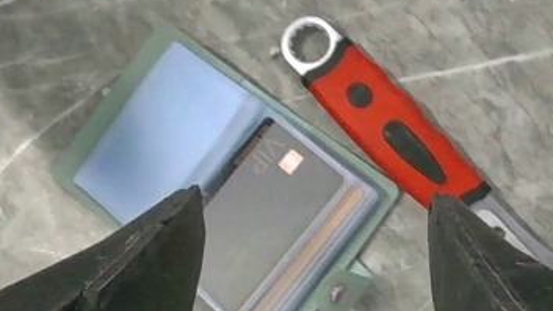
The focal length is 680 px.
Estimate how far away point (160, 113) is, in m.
0.358
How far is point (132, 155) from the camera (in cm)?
35.6
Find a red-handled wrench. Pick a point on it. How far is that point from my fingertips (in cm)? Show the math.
Where the fingertips would meet: at (311, 209), depth ≈ 14.9 cm
Red-handled wrench: at (365, 99), depth ≈ 34.5 cm
Forward = object depth - fingertip depth = 34.5 - 14.9 = 19.6 cm
Right of the fingertips ≈ 2.0 cm
Down from the fingertips ≈ -3.1 cm
Total distance = √(forward² + right² + down²) = √(19.6² + 2.0² + (-3.1)²) = 19.9 cm
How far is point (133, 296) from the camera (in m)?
0.100
